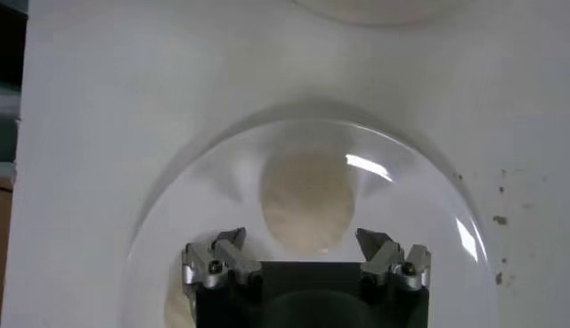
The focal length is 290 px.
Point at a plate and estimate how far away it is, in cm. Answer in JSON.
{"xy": [411, 205], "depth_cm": 26.0}
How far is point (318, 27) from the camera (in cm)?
26.9
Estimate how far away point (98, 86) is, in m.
0.257
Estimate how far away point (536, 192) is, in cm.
27.6
